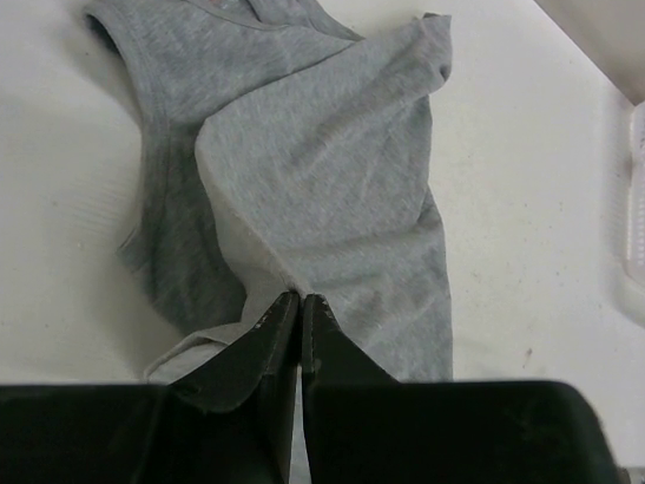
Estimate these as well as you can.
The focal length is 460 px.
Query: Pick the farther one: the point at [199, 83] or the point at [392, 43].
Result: The point at [392, 43]
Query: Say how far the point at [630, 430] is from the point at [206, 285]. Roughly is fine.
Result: 61 centimetres
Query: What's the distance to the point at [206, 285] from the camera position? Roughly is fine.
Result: 29 centimetres
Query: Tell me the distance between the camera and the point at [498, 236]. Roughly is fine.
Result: 48 centimetres
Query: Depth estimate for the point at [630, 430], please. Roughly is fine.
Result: 60 centimetres
